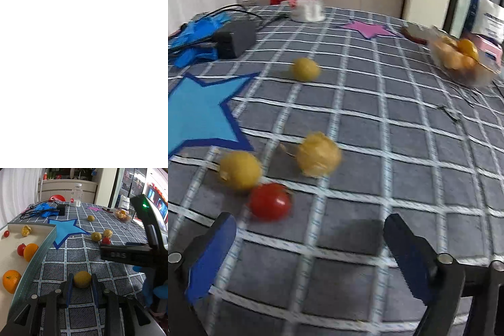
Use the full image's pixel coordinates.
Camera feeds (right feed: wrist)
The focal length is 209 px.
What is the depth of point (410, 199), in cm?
12.6
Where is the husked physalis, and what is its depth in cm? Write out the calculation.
Location: (319, 155)
Edges: (302, 172), (332, 140)
Size in pixels = √((332 − 302)² + (172 − 140)²) = 44 px
Physical size ≈ 2.8 cm
Depth = focal length × physical size ÷ size in pixels = 209 × 2.8 ÷ 44 = 13.3 cm
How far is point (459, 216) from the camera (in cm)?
11.6
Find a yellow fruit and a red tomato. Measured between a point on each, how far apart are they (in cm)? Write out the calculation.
Yellow fruit: pixel (240, 171), depth ≈ 11.6 cm
Red tomato: pixel (270, 202), depth ≈ 10.8 cm
Gap across the image ≈ 2.5 cm
Depth gap = 11.6 − 10.8 = 0.8 cm
Distance = √(gap across the image² + depth gap²) = √(2.5² + 0.8²) = 2.6 cm
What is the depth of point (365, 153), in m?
0.15
